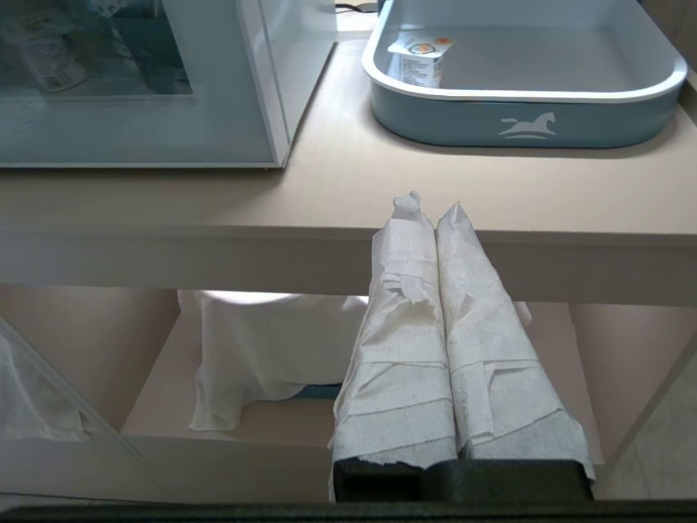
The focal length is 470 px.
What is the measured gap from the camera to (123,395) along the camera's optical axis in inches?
33.40

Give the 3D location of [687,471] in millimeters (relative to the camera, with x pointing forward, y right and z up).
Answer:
(1050, 812, -506)

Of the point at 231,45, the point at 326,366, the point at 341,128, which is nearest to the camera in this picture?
the point at 231,45

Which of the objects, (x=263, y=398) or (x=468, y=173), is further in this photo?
(x=263, y=398)

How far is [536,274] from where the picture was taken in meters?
0.42

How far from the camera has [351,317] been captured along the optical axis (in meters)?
0.69

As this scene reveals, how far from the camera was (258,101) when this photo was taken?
41.5 centimetres

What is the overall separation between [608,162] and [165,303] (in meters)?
0.82

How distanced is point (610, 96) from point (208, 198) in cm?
39.2

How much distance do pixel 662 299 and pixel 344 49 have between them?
1.668ft

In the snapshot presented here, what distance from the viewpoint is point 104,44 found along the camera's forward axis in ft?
1.32

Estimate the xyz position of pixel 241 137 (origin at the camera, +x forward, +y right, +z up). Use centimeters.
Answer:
(44.4, -9.7, 11.4)

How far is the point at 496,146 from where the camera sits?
18.62 inches

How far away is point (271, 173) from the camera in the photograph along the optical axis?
47.4cm

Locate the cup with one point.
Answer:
(48, 59)

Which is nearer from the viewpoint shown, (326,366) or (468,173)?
(468,173)

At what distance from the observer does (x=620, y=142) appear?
0.45m

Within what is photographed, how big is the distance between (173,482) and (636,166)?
99.4 centimetres
